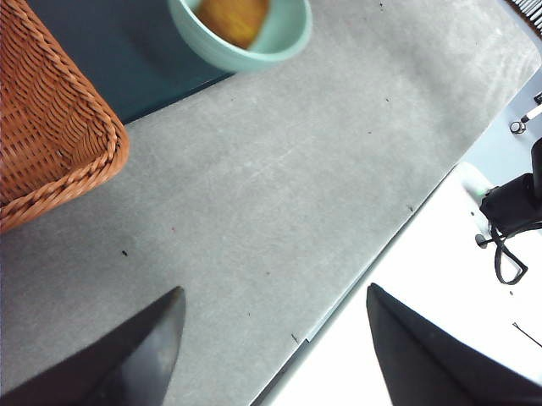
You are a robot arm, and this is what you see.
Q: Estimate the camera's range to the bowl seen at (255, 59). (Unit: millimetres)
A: About 341 millimetres.
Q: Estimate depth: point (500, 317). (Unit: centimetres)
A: 44.6 centimetres or so.
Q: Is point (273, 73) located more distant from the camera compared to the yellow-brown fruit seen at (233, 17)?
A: Yes
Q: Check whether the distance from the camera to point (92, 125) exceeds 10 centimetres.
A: Yes
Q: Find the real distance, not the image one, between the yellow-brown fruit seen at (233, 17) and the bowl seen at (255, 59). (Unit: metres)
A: That's roughly 0.071 metres.
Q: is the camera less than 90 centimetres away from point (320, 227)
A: Yes
